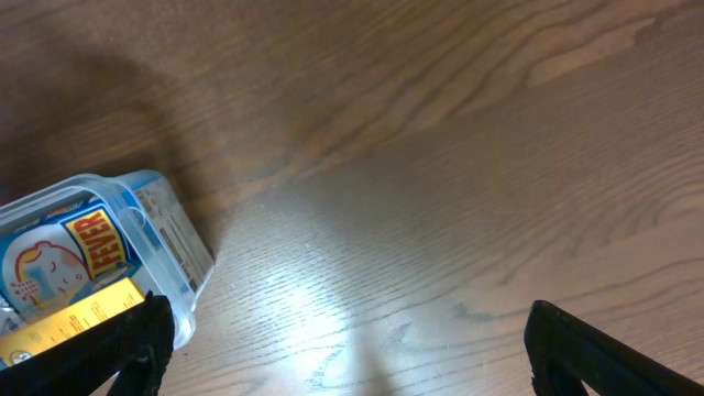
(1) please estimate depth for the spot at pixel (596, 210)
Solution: That's 0.350 m.
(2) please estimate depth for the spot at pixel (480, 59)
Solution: That's 0.309 m.
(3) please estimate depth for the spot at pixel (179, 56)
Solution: That's 0.293 m.
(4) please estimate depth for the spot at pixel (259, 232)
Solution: That's 0.334 m.
